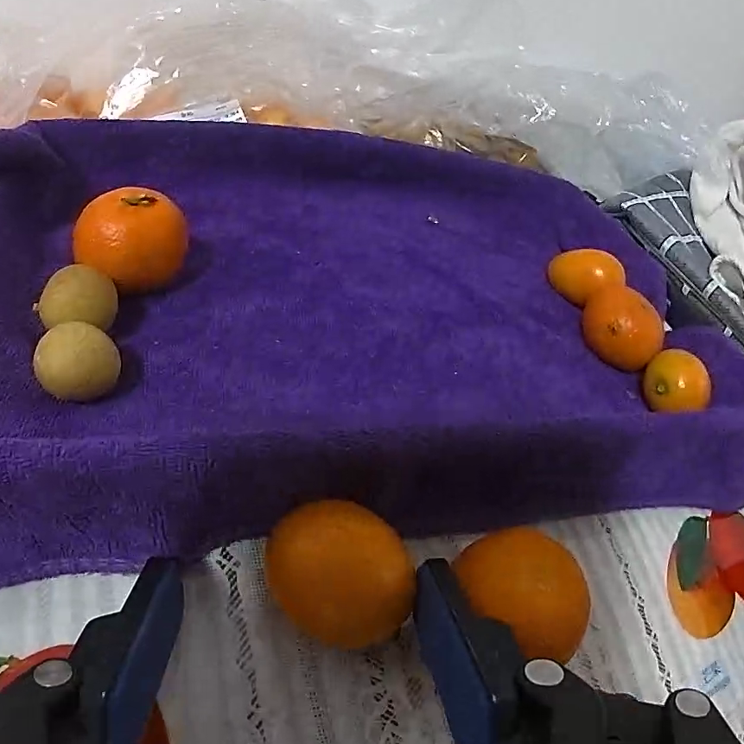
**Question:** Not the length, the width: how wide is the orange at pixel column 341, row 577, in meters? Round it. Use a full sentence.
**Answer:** The physical width of the orange at pixel column 341, row 577 comes out to 0.03 meters.

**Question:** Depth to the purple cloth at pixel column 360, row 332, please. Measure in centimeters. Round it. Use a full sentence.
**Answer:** From the viewpoint of this photo, the purple cloth at pixel column 360, row 332 is 19 centimeters away.

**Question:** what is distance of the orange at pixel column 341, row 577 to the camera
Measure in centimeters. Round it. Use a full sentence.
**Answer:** From the lens, the orange at pixel column 341, row 577 is about 11 centimeters away.

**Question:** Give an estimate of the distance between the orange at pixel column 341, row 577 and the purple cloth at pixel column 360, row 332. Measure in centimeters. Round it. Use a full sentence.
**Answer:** The purple cloth at pixel column 360, row 332 lies at a distance from the orange at pixel column 341, row 577 of about 11 centimeters.

